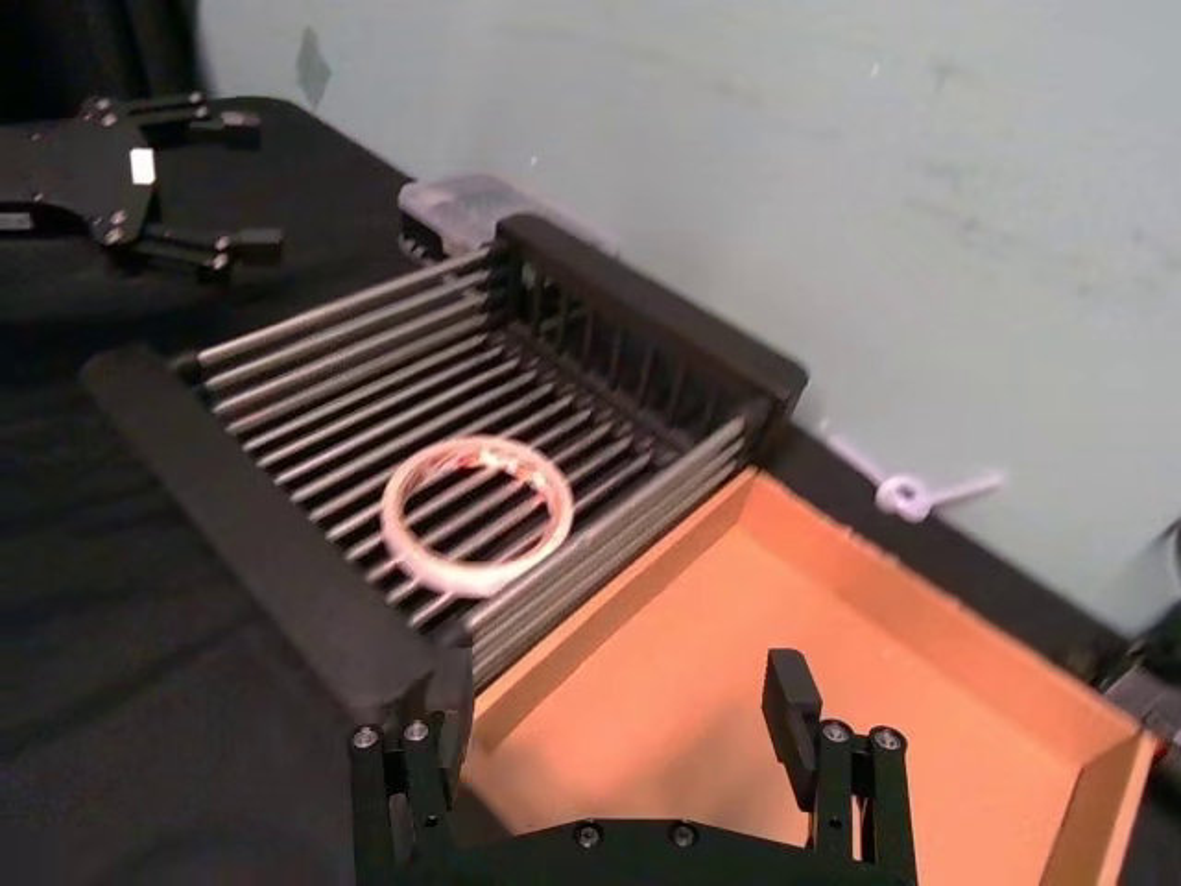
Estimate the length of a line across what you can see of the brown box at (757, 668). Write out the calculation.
Real size ≈ 24.6 cm
Edges: (545, 641), (1132, 718)
Apparent size = √((1132 − 545)² + (718 − 641)²) = 592 px
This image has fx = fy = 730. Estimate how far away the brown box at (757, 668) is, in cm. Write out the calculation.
Distance from the camera = focal length × real size / apparent size = 730 × 24.6 / 592 = 30.3 cm
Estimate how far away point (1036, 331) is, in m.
0.34
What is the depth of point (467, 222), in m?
0.52
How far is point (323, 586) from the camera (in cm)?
24.2
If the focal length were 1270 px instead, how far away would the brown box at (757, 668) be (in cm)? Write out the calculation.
Distance from the camera = focal length × real size / apparent size = 1270 × 24.6 / 592 = 52.8 cm
